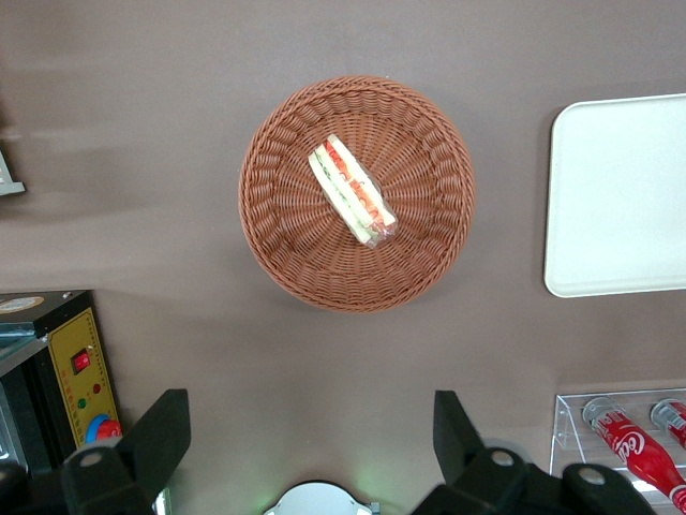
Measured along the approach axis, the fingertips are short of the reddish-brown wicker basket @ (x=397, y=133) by 39.8 cm.
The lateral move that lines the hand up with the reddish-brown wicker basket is 8.0 cm right.
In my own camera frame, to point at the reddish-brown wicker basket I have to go up.
